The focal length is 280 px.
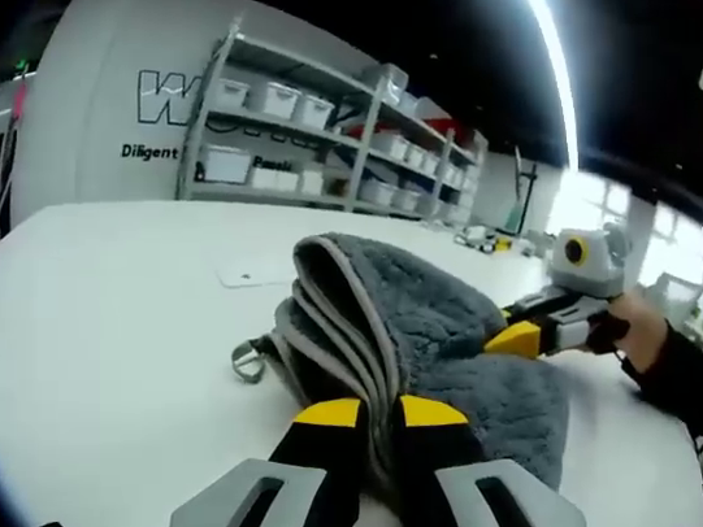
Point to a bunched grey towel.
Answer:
[409,316]

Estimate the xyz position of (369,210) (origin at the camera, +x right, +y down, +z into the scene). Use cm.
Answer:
(22.4, -66.4, 343.2)

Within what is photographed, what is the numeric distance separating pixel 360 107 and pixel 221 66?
71.73 inches

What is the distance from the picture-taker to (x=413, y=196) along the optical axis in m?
3.623

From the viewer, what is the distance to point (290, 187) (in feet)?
8.003

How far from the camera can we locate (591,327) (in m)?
0.180

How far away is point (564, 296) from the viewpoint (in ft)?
0.744

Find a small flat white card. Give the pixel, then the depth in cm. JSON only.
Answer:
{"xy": [256, 275], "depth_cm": 33.3}

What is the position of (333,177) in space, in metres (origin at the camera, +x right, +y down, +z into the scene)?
(-0.221, -1.000, 3.087)

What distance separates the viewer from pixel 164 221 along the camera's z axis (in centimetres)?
48.3

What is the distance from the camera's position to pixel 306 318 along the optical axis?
0.457 feet

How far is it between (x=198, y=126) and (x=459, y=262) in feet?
5.823

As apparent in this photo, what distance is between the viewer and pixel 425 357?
14.2 cm

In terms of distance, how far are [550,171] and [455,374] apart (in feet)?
20.588

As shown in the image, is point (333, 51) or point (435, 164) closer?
point (333, 51)

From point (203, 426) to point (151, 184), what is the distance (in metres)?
2.490

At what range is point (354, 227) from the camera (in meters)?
0.856

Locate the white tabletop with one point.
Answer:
[99,316]

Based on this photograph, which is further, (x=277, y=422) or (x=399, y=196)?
(x=399, y=196)

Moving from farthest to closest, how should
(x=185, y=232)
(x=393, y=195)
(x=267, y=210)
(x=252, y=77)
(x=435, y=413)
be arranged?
1. (x=393, y=195)
2. (x=252, y=77)
3. (x=267, y=210)
4. (x=185, y=232)
5. (x=435, y=413)
